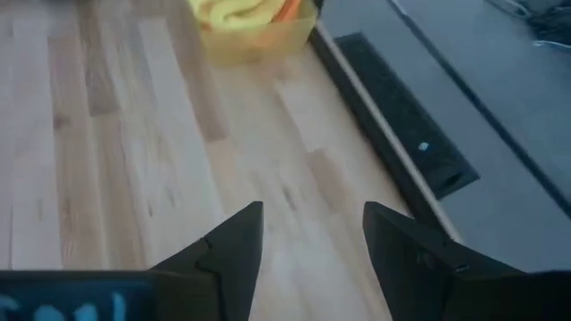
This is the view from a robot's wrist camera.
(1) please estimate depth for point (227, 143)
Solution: 39.6 cm
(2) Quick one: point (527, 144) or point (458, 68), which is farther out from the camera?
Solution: point (458, 68)
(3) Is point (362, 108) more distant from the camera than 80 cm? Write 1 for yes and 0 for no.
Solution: 0
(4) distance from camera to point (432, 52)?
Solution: 190.2 cm
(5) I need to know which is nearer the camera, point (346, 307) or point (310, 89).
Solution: point (346, 307)
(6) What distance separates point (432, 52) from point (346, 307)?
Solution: 202.6 cm
